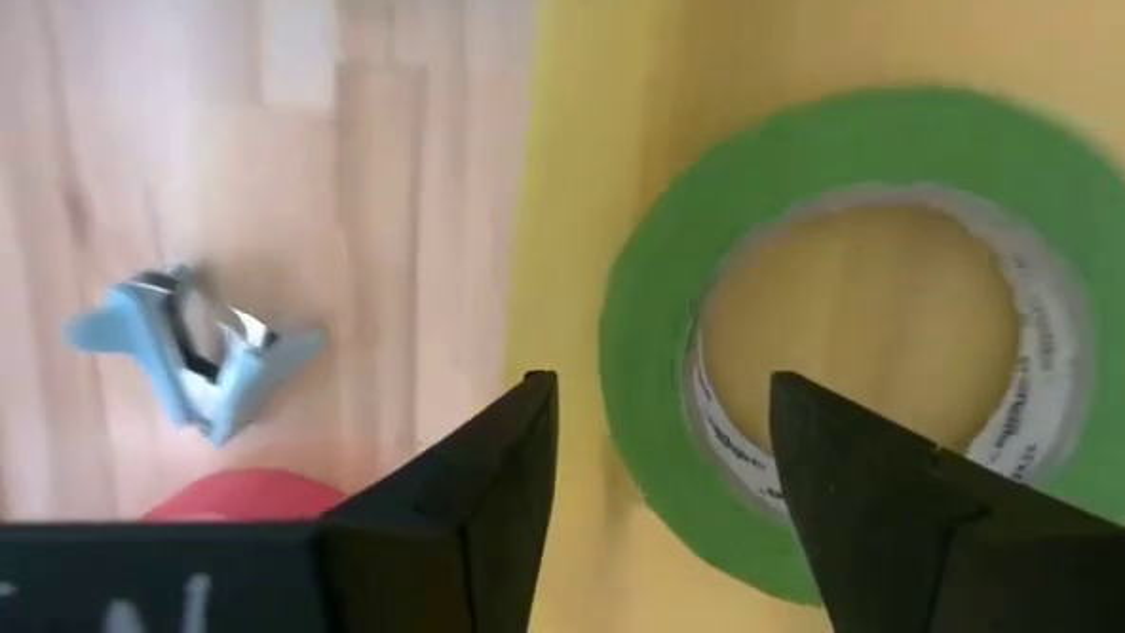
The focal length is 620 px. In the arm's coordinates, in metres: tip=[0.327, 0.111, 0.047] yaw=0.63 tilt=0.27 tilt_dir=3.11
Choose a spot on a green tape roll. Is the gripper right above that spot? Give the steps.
Green tape roll: at (943, 149)
Going straight down, the gripper lands at: (687, 357)
Offset right in the picture ≈ 0.049 m
Offset up in the picture ≈ 0.046 m
Picture right, in the arm's axes = (cos(yaw), sin(yaw)) = (cos(0.63), sin(0.63)) = (0.808, 0.589)
Picture up, in the arm's axes = (-sin(yaw), cos(yaw)) = (-0.589, 0.808)
Move = offset right * picture right + offset up * picture up = 0.049 * (0.808, 0.589) + 0.046 * (-0.589, 0.808) = (0.012, 0.066) m
New position = tip + move = (0.327, 0.111) + (0.012, 0.066) = (0.339, 0.177) m
Length of the move = sqrt(0.012^2 + 0.066^2) = 0.067 m
Lined up (within 0.02 m)? 0.067 >= 0.02, so no
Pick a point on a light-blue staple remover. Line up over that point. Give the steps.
Light-blue staple remover: at (213, 394)
Going straight down, the gripper lands at: (687, 357)
Offset right in the picture ≈ -0.134 m
Offset up in the picture ≈ -0.020 m
Picture right, in the arm's axes = (cos(yaw), sin(yaw)) = (cos(0.63), sin(0.63)) = (0.808, 0.589)
Picture up, in the arm's axes = (-sin(yaw), cos(yaw)) = (-0.589, 0.808)
Move = offset right * picture right + offset up * picture up = -0.134 * (0.808, 0.589) + (-0.020) * (-0.589, 0.808) = (-0.096, -0.095) m
New position = tip + move = (0.327, 0.111) + (-0.096, -0.095) = (0.231, 0.016) m
Length of the move = sqrt((-0.096)^2 + (-0.095)^2) = 0.135 m
Already lined up (within 0.02 m)? 0.135 >= 0.02, so no
